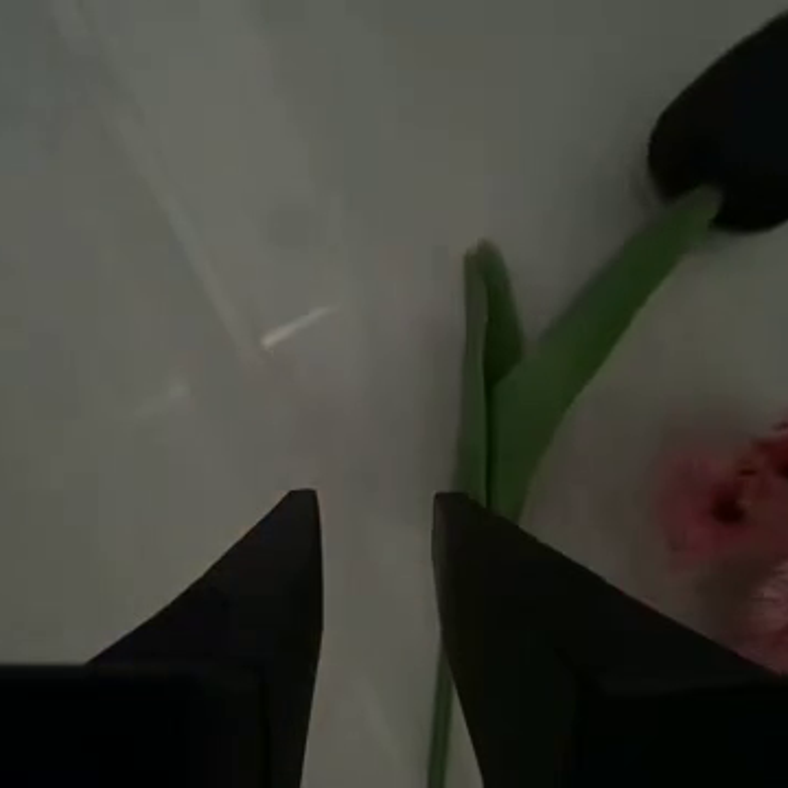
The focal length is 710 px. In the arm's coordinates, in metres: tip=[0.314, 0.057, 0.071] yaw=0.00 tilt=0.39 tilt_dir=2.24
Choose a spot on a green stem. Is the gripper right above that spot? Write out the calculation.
Green stem: pixel (570, 360)
Spot straight below the gripper: (424, 457)
Gap right in the image ≈ 0.033 m
Gap up in the image ≈ 0.025 m
Image right, in the arm's axes = (cos(yaw), sin(yaw)) = (cos(0.00), sin(0.00)) = (1.000, 0.000)
Image up, in the arm's axes = (-sin(yaw), cos(yaw)) = (0.000, 1.000)
Move = gap right · image right + gap up · image up = 0.033 · (1.000, 0.000) + 0.025 · (0.000, 1.000) = (0.033, 0.025) m
Goal = tip + move = (0.314, 0.057) + (0.033, 0.025) = (0.347, 0.082) m
Length of the move = √(0.033² + 0.025²) = 0.041 m
Lined up (within 0.02 m)? 0.041 ≥ 0.02, so no
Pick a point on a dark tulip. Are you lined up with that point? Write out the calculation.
Dark tulip: pixel (782, 110)
Spot straight below the gripper: (424, 457)
Gap right in the image ≈ 0.070 m
Gap up in the image ≈ 0.074 m
Image right, in the arm's axes = (cos(yaw), sin(yaw)) = (cos(0.00), sin(0.00)) = (1.000, 0.000)
Image up, in the arm's axes = (-sin(yaw), cos(yaw)) = (0.000, 1.000)
Move = gap right · image right + gap up · image up = 0.070 · (1.000, 0.000) + 0.074 · (0.000, 1.000) = (0.070, 0.074) m
Goal = tip + move = (0.314, 0.057) + (0.070, 0.074) = (0.384, 0.131) m
Length of the move = √(0.070² + 0.074²) = 0.102 m
Lined up (within 0.02 m)? 0.102 ≥ 0.02, so no
